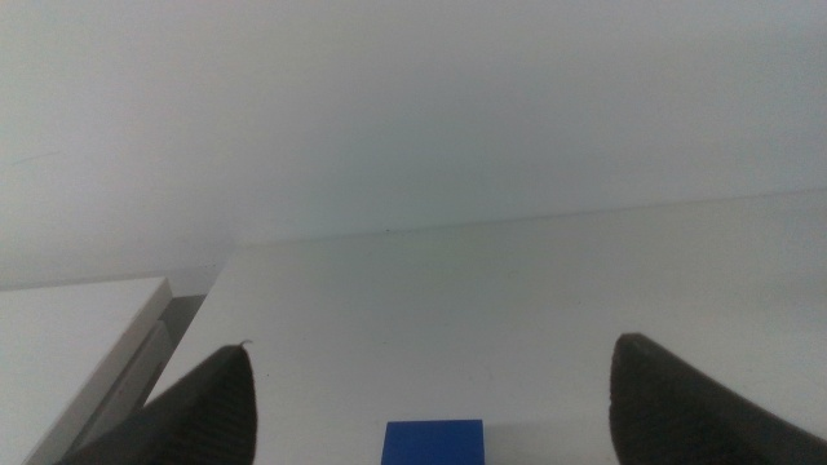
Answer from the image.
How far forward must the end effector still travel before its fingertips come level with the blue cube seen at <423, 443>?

Around 13.5 cm.

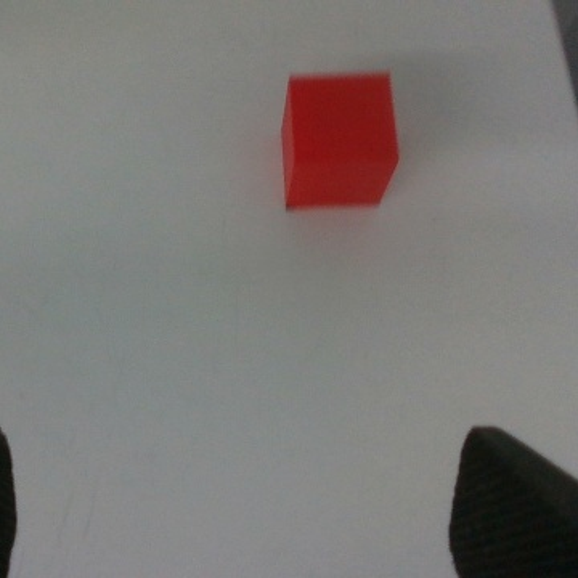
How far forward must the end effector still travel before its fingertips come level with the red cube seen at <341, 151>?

Around 24.9 cm.

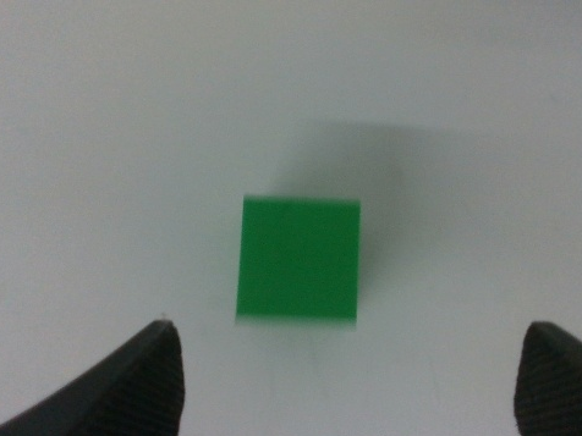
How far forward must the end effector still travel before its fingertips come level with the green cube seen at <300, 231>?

Around 11.5 cm.

